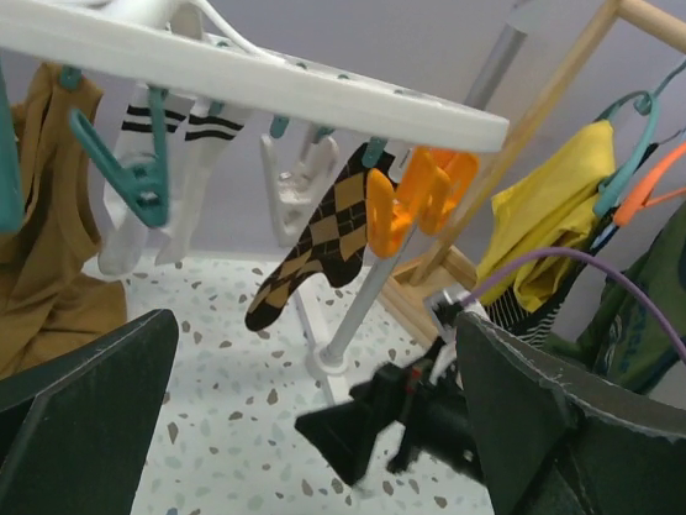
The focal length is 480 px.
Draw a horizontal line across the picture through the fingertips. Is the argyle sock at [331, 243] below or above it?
In the picture, the argyle sock at [331, 243] is above the fingertips.
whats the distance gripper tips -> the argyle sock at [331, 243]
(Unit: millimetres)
374 mm from the fingertips.
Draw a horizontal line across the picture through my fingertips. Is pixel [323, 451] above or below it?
In the picture, pixel [323, 451] is below the fingertips.
